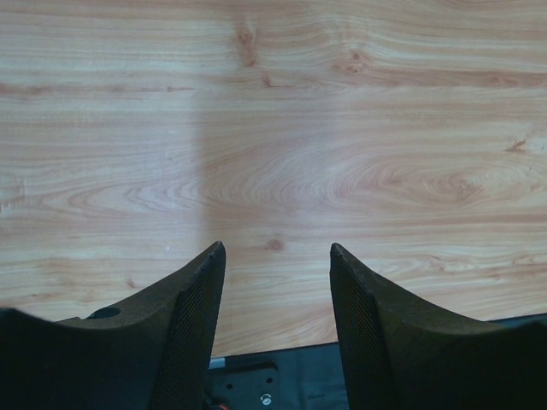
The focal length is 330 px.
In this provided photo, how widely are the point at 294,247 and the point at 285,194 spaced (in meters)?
0.052

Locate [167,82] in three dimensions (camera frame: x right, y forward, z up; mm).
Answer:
(-86, 254, 96)

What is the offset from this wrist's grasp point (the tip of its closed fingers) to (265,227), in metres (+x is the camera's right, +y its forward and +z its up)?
(-0.011, 0.152, 0.002)

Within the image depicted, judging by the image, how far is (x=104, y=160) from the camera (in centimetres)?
26.0

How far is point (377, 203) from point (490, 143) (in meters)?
0.129

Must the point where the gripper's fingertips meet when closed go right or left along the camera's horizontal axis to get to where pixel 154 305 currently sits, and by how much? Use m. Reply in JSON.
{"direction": "left", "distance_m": 0.029}

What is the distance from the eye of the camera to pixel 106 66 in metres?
0.243

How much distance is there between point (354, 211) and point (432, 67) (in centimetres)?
14.5

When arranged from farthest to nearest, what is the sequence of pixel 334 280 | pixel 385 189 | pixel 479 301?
pixel 479 301
pixel 385 189
pixel 334 280

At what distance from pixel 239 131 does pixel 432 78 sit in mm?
179

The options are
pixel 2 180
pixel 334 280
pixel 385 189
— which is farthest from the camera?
pixel 385 189

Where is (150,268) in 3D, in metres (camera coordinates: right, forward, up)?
(-0.112, 0.290, -0.054)

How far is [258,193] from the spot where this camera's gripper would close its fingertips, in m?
0.147

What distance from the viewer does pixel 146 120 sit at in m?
0.258

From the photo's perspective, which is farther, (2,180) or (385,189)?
(385,189)

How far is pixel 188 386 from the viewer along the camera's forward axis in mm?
90

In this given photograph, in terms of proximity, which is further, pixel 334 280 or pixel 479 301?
pixel 479 301

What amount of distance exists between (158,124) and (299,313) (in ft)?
0.718

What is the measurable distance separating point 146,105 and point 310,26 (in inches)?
5.64

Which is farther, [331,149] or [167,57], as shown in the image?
[331,149]

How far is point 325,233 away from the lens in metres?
0.315

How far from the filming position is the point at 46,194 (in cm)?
25.8

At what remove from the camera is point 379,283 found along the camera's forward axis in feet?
0.321

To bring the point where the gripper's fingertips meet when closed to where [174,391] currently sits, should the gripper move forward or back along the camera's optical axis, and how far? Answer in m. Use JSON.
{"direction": "back", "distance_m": 0.071}

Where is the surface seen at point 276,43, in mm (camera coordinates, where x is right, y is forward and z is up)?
(-2, 262, 129)

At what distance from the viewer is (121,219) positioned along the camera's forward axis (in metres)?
0.275

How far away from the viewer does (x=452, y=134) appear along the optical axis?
0.314 m
